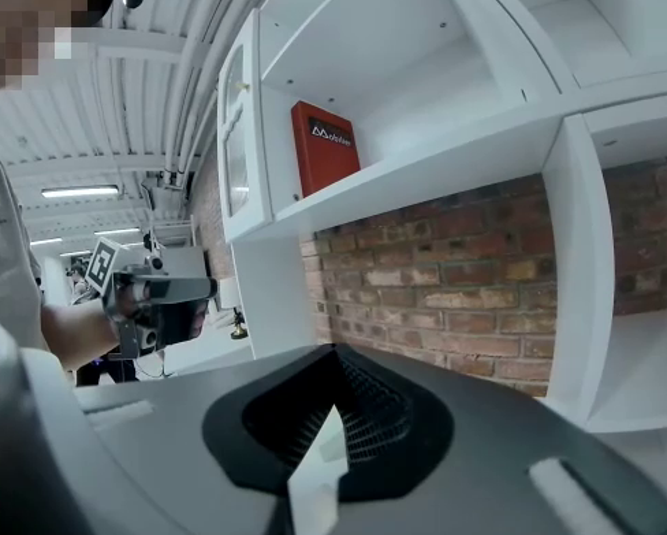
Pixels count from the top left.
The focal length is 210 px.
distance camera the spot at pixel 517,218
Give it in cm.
31.6

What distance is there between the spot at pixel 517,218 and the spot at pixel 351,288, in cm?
50.2

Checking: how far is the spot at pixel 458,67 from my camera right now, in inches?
10.1

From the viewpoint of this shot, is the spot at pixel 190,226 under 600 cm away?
Yes

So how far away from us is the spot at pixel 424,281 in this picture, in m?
0.495

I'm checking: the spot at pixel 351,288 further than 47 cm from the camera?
Yes

